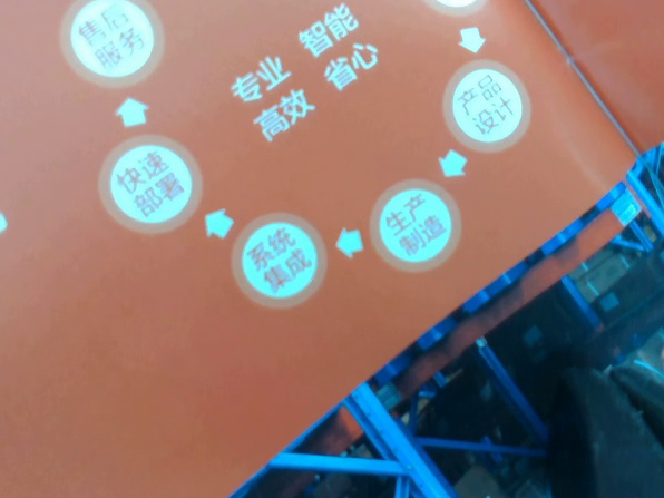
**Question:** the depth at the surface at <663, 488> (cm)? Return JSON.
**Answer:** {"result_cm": 7.6}

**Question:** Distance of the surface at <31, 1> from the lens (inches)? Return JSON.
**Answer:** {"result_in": 4.7}

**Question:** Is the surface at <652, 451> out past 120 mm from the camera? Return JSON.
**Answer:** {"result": false}

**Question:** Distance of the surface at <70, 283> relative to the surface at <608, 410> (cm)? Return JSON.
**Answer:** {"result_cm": 8.8}

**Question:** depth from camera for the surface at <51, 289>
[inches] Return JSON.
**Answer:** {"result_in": 4.6}

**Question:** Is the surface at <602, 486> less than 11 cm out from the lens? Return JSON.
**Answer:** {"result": true}

